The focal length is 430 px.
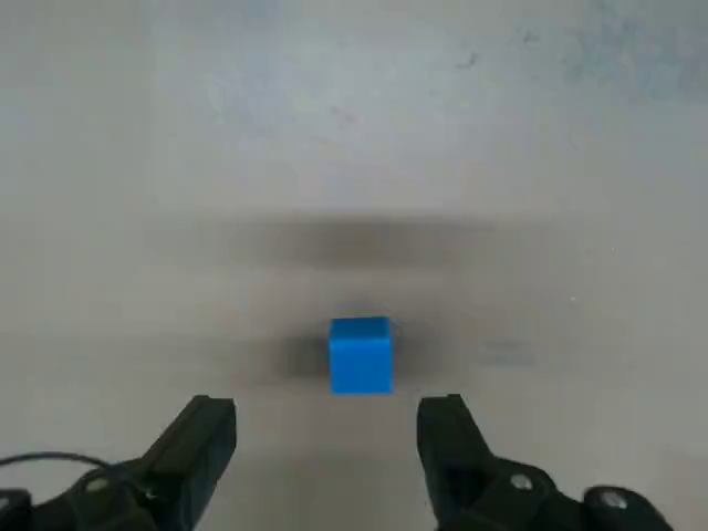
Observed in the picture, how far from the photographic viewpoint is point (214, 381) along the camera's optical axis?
0.931 ft

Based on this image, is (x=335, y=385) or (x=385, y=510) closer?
(x=335, y=385)

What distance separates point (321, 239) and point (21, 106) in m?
0.19

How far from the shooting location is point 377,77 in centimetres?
24.0

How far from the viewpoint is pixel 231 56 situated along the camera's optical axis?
0.778 feet

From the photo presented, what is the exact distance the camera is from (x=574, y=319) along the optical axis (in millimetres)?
275

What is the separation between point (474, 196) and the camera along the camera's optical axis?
0.26m

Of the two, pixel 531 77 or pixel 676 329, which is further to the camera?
pixel 676 329

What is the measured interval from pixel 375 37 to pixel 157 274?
19.1 centimetres

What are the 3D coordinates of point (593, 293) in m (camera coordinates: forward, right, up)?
(0.271, 0.151, -0.015)

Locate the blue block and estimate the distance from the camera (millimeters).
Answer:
(360, 354), 238 millimeters

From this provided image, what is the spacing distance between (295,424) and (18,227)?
21.4 cm

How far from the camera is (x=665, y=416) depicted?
0.962 feet

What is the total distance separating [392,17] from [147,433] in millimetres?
306

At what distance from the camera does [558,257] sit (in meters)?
0.27

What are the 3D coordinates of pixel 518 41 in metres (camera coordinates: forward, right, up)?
(0.236, 0.090, 0.127)

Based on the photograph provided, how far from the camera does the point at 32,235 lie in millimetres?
261

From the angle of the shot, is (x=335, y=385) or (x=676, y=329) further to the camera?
(x=676, y=329)
